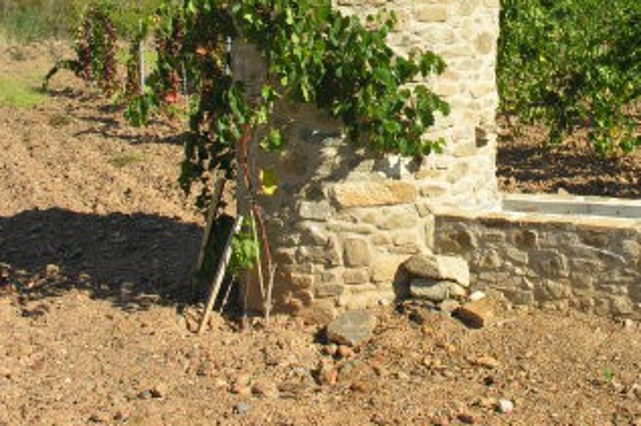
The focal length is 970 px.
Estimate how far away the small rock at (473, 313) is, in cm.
577.3
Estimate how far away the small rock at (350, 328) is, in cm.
569.7
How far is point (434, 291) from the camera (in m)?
5.875
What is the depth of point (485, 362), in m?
5.363
